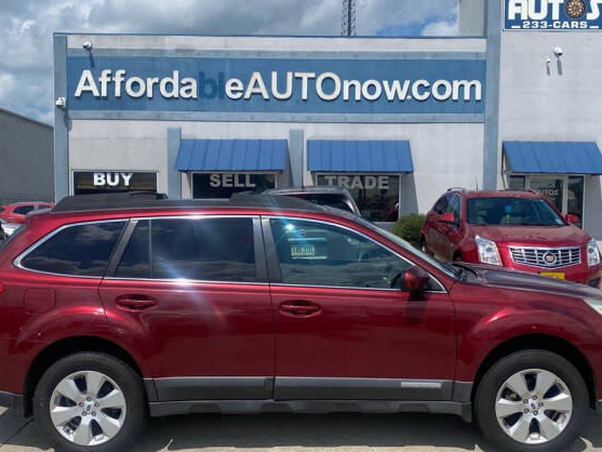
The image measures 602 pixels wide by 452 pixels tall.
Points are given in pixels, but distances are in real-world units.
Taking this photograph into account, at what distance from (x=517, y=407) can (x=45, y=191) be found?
4509 centimetres

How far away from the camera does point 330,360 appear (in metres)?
4.41

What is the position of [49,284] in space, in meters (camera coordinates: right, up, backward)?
(-1.63, -0.38, -4.46)

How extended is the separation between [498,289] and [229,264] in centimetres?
178

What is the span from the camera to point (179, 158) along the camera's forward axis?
684 inches

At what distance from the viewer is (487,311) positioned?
4418mm

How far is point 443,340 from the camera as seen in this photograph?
440 centimetres

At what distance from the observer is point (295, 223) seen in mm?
4647

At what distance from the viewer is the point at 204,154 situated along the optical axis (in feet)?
57.1

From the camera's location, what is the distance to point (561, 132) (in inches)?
696

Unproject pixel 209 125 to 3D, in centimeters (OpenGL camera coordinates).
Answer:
(-237, 257, -1794)

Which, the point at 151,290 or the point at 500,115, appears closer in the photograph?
the point at 151,290

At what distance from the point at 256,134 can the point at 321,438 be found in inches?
541

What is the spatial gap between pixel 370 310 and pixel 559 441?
1504 mm

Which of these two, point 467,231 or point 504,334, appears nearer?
point 504,334

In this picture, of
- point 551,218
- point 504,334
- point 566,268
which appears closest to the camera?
point 504,334

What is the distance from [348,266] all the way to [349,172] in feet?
43.0

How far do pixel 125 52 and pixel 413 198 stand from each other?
8.26 m

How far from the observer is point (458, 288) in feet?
14.8

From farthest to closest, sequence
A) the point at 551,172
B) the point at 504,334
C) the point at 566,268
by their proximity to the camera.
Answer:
1. the point at 551,172
2. the point at 566,268
3. the point at 504,334

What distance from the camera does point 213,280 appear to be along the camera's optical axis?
4.49 m

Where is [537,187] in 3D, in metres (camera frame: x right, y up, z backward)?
(6.12, 0.99, -17.81)

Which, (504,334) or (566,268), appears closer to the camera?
(504,334)
